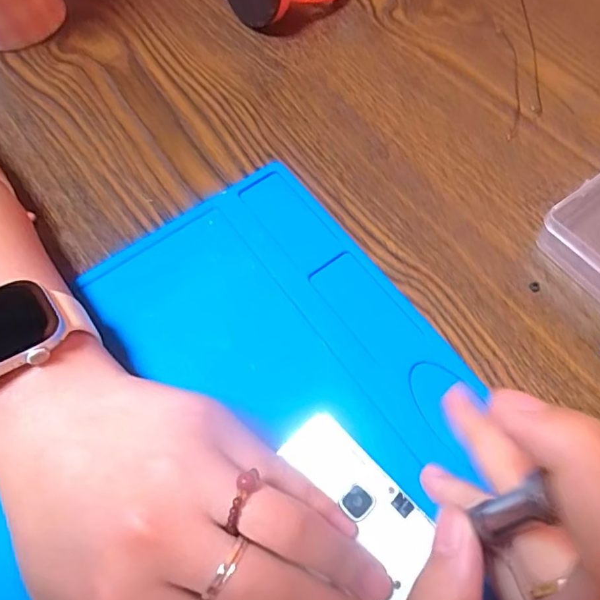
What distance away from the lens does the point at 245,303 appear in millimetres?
246

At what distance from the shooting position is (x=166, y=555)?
0.516 feet

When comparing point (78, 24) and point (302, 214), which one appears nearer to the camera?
point (302, 214)

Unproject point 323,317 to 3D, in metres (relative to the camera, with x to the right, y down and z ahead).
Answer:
(0.012, 0.007, 0.237)

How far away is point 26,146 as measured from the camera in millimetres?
309

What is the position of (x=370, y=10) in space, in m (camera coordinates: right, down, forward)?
(0.048, -0.195, 0.325)

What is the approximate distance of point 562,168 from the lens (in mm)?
256

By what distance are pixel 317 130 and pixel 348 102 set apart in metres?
0.028

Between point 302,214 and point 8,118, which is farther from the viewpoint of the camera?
point 8,118

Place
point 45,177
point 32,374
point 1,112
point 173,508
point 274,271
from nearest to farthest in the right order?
point 173,508, point 32,374, point 274,271, point 45,177, point 1,112

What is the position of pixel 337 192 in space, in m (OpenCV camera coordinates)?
(0.021, -0.057, 0.262)

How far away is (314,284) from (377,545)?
0.114 meters

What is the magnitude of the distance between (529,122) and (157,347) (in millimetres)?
232

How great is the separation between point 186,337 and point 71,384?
5.6cm

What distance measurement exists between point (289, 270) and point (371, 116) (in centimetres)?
10.7

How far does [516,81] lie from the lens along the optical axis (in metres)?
0.284

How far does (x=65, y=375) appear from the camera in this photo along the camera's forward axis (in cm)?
20.1

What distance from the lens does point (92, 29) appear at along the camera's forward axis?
350mm

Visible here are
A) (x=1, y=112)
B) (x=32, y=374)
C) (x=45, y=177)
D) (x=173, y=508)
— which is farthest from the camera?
(x=1, y=112)

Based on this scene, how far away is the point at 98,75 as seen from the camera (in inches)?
12.84

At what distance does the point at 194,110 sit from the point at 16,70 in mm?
127

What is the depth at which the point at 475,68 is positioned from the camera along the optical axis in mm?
291

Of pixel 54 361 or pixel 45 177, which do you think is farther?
pixel 45 177
